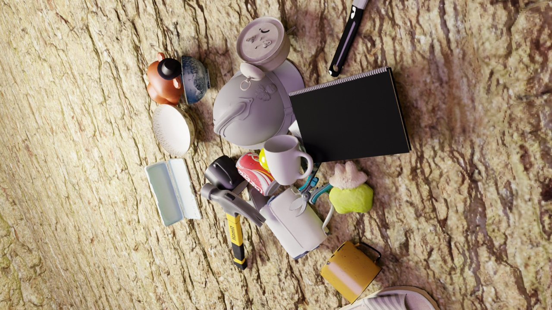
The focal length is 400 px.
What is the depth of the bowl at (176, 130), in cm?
105.2
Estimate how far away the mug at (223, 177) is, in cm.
97.8
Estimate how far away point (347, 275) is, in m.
0.795
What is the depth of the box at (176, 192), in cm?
117.2
